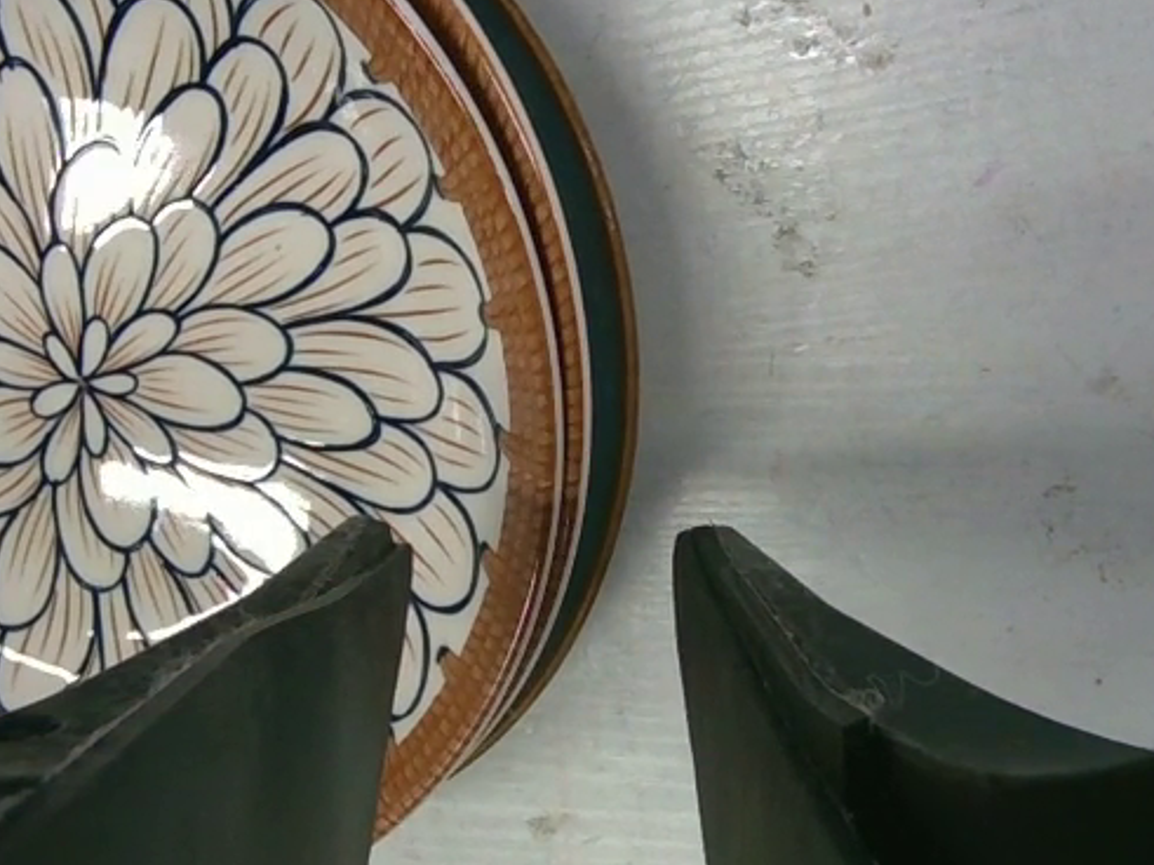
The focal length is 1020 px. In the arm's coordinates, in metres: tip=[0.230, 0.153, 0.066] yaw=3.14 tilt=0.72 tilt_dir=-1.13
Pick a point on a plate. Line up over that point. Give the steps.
Plate: at (62, 262)
Going straight down, the gripper lands at: (560, 515)
Offset right in the picture ≈ -0.114 m
Offset up in the picture ≈ 0.034 m
Picture right, in the arm's axes = (cos(yaw), sin(yaw)) = (cos(3.14), sin(3.14)) = (-1.000, 0.002)
Picture up, in the arm's axes = (-sin(yaw), cos(yaw)) = (-0.002, -1.000)
Move = offset right × picture right + offset up × picture up = -0.114 × (-1.000, 0.002) + 0.034 × (-0.002, -1.000) = (0.114, -0.034) m
Goal = tip + move = (0.230, 0.153) + (0.114, -0.034) = (0.344, 0.119) m
Length of the move = √(0.114² + (-0.034)²) = 0.119 m
Lined up before the move (within 0.02 m)? 0.119 ≥ 0.02, so no
